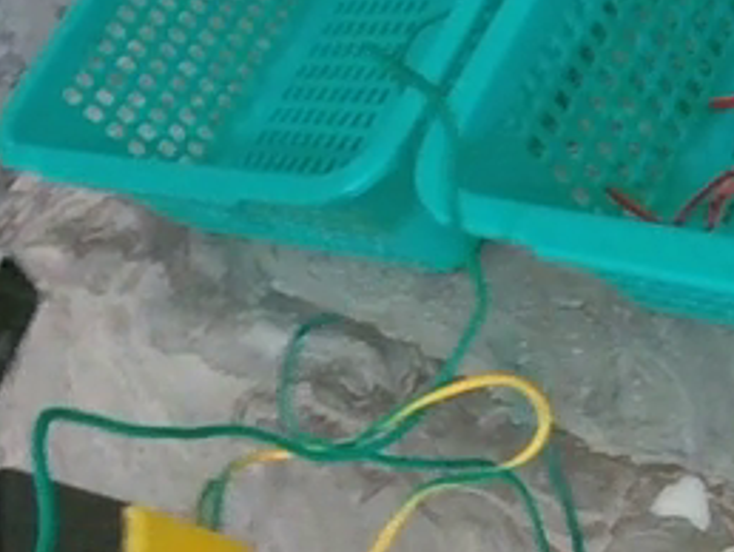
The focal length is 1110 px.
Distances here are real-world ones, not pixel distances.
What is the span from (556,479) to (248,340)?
0.191m

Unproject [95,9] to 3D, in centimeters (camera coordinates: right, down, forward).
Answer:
(-13.4, -13.0, 58.2)

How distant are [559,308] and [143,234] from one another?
0.278 m

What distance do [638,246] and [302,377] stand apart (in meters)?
0.230

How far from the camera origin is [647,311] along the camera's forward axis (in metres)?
0.423

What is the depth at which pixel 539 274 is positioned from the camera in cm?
46.4

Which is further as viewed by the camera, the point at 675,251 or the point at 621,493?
the point at 621,493

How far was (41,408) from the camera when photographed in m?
0.597

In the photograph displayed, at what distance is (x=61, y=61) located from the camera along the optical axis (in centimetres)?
57.1

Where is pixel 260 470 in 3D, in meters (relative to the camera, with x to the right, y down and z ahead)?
(-0.047, 0.086, 0.486)

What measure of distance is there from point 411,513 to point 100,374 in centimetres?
22.4

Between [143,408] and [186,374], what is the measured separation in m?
0.028

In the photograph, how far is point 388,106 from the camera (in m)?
0.579

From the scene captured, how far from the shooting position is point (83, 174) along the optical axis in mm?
496

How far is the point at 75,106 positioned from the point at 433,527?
292 millimetres

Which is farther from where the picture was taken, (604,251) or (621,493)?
(621,493)

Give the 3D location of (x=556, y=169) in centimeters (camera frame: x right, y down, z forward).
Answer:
(6.9, -3.8, 40.8)

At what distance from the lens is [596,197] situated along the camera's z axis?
419 millimetres

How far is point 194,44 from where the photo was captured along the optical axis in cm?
61.9

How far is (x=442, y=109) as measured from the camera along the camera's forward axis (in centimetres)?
38.8
